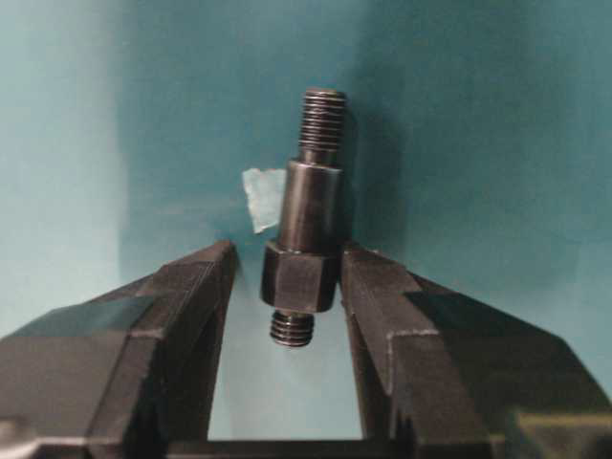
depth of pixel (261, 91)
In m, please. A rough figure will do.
0.15

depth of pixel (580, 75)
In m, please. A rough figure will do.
0.15

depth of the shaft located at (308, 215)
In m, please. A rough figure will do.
0.16

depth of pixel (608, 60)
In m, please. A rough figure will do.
0.15

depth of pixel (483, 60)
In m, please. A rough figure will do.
0.15

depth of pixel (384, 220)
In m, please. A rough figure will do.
0.16

